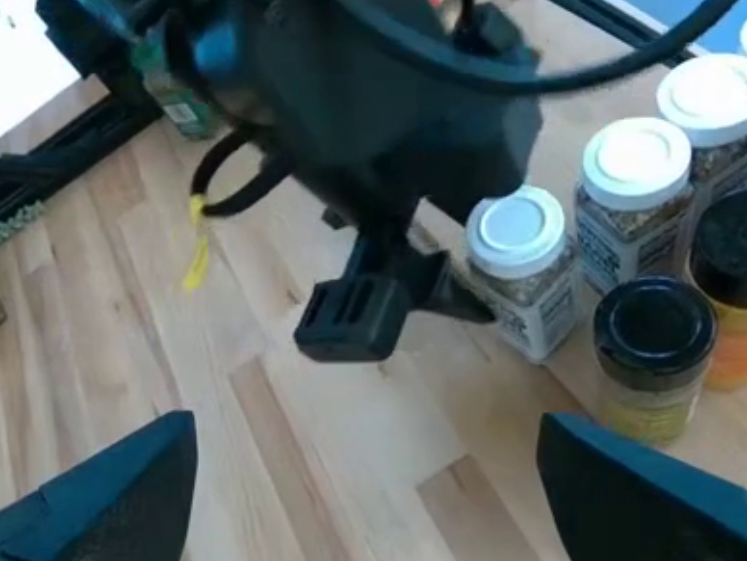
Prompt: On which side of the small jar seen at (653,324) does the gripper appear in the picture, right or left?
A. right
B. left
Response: B. left

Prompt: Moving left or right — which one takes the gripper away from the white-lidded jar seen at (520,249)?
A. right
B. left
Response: B. left

